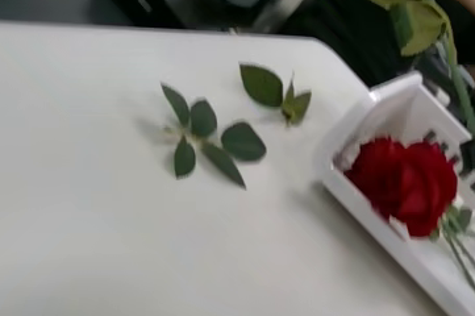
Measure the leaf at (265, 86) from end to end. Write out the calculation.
Real size: about 4.9 cm
Opposite edges: (244, 86), (282, 86)
Size in the image = 282 - 244 = 38 px
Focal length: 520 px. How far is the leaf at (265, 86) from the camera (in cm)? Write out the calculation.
Depth = focal length * real size / size in the image = 520 * 4.9 / 38 = 67.1 cm
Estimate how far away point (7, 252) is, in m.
0.31
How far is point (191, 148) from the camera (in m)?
0.49
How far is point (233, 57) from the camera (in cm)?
68.8
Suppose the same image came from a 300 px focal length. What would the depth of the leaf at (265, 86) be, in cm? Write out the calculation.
Depth = focal length * real size / size in the image = 300 * 4.9 / 38 = 38.7 cm
